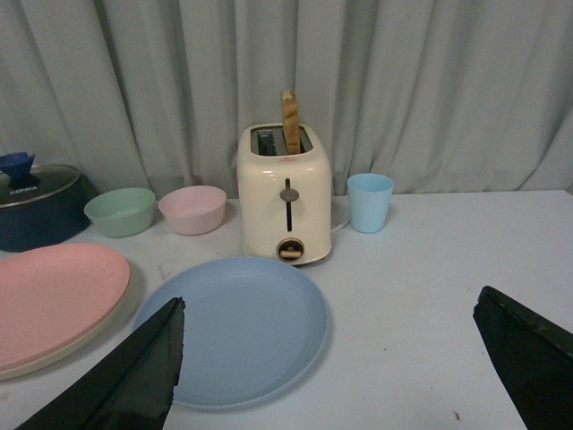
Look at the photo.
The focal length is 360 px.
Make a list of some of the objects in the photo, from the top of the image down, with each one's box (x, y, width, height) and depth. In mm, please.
1. grey curtain: [0, 0, 573, 197], 610 mm
2. cream toaster: [237, 124, 94, 141], 446 mm
3. dark blue pot: [0, 165, 97, 87], 565 mm
4. light blue cup: [347, 173, 47, 60], 569 mm
5. pink bowl: [158, 185, 69, 51], 680 mm
6. green bowl: [84, 188, 72, 49], 673 mm
7. pink plate: [0, 244, 130, 136], 477 mm
8. blue plate: [133, 257, 196, 152], 431 mm

